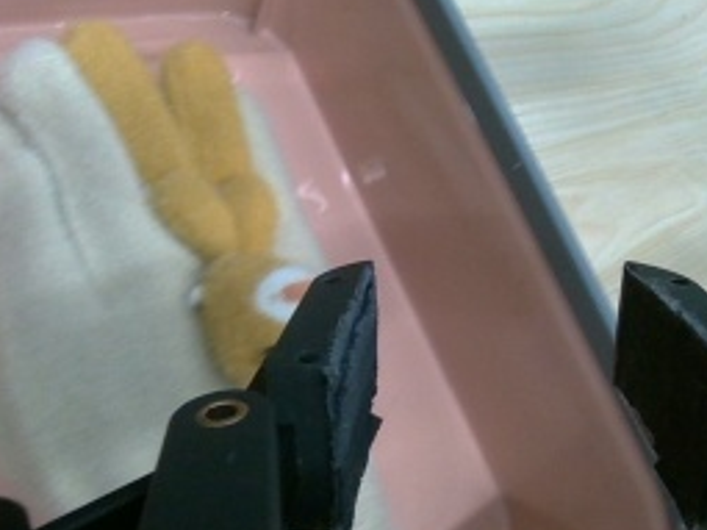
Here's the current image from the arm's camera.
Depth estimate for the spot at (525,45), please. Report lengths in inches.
12.7 inches

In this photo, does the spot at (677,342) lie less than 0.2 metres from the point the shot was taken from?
Yes

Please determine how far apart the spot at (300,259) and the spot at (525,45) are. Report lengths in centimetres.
20.5 centimetres

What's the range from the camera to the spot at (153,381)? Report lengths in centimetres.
15.6 centimetres

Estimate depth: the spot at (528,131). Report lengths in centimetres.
30.1 centimetres

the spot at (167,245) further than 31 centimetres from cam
No

